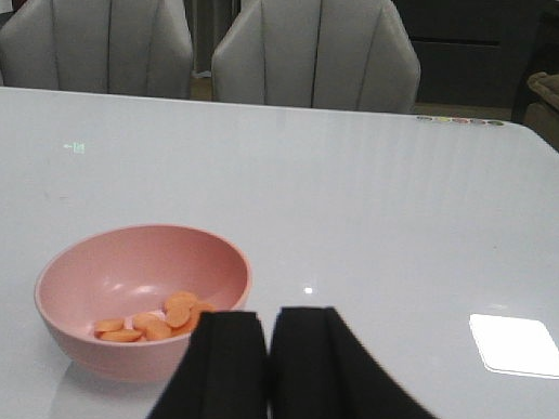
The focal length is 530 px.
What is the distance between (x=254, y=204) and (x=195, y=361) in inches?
18.94

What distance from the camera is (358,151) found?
737 millimetres

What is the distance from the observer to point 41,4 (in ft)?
4.29

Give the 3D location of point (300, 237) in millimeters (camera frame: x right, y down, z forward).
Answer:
(20, 27, 516)

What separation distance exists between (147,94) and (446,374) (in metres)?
1.17

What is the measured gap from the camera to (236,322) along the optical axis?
109 millimetres

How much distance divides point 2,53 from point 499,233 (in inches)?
47.91

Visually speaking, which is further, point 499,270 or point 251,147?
point 251,147

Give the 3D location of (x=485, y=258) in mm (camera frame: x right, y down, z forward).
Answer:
(191, 45, 507)

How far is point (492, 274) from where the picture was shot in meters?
0.48

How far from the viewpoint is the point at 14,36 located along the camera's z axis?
1270 mm

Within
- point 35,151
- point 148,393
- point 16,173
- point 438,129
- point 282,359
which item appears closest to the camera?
point 282,359

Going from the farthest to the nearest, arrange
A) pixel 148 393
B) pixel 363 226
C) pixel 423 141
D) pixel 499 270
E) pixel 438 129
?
pixel 438 129, pixel 423 141, pixel 363 226, pixel 499 270, pixel 148 393

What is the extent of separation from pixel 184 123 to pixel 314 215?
1.070ft

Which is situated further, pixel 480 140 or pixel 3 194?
pixel 480 140

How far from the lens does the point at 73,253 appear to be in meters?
0.38

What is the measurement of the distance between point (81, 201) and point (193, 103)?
389mm

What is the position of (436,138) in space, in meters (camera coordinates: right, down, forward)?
(0.232, -0.106, 0.807)

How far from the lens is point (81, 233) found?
19.59 inches

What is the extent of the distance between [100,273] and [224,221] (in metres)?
0.17

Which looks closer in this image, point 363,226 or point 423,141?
point 363,226

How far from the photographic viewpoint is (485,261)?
501 mm

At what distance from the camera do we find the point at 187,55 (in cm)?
126.6
